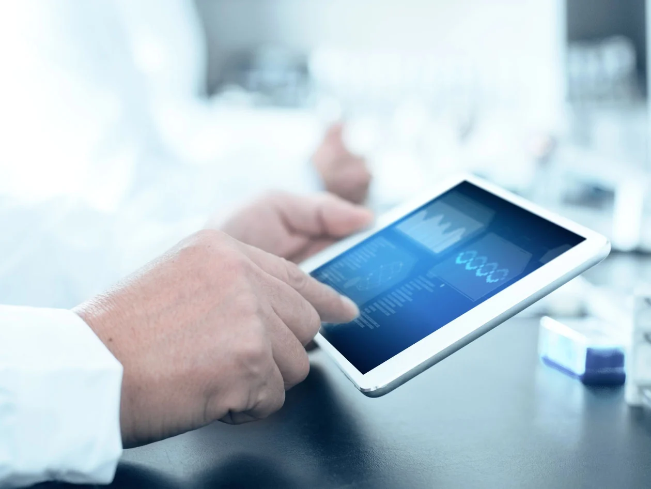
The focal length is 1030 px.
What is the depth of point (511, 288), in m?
0.587
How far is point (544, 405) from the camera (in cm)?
60.8
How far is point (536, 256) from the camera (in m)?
0.602
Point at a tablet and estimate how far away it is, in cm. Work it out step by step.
Position in the image: (444, 276)
Opposite edges: (316, 336), (566, 219)
Size in pixels = sqrt((566 - 316)^2 + (336 - 219)^2) = 276 px
Real size: about 16.5 cm
Depth = focal length * real size / size in pixels = 1030 * 16.5 / 276 = 61.6 cm
